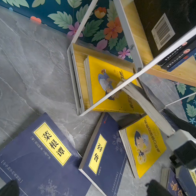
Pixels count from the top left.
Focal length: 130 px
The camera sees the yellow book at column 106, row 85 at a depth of 37.9 cm.
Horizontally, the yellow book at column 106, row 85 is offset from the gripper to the right.
